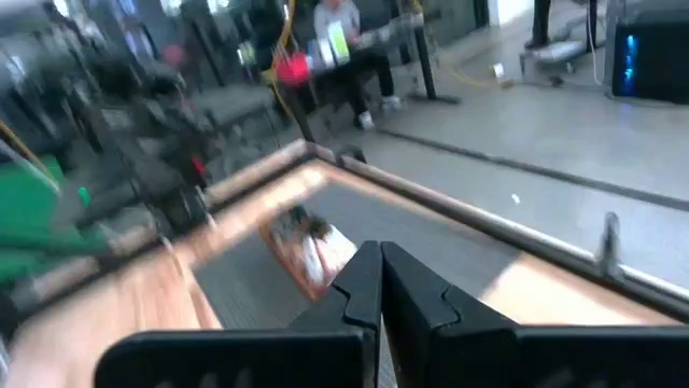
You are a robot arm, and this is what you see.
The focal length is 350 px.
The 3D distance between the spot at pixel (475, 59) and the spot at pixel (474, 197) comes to 2.79 m.
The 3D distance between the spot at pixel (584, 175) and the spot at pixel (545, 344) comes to 2.19 m.
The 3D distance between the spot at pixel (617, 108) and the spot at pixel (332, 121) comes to 2.44 m.
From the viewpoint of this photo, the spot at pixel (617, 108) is 2.27 m away.
